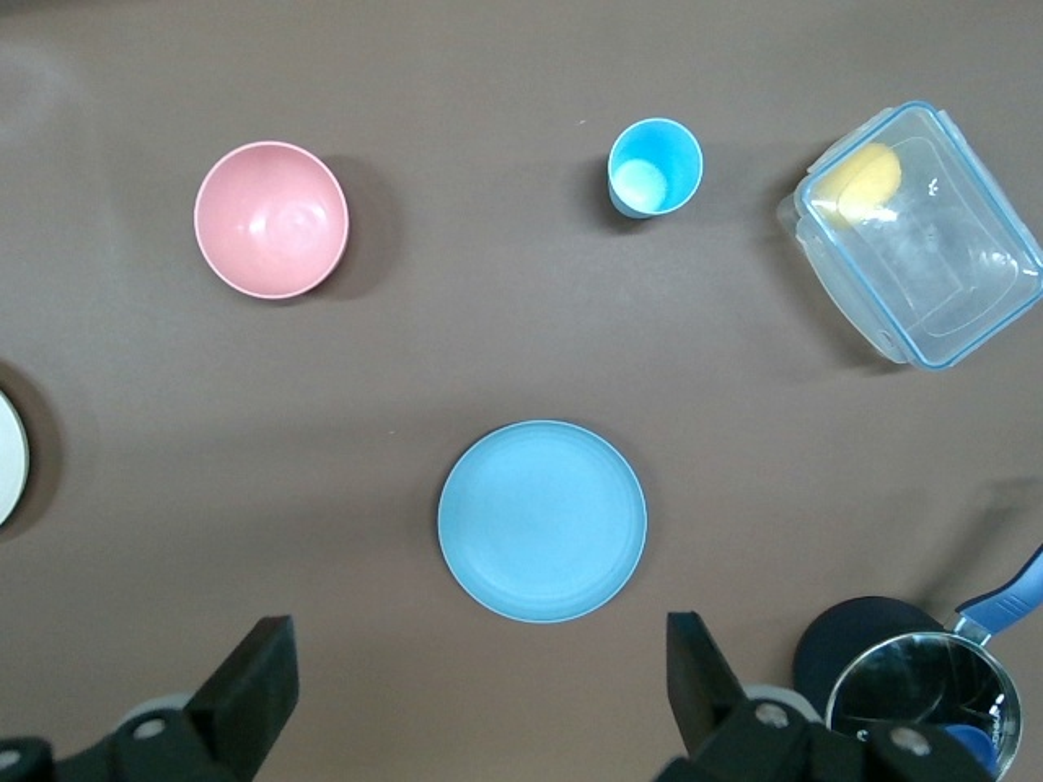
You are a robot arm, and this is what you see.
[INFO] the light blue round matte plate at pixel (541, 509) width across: 0.203 m
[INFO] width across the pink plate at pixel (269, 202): 0.134 m
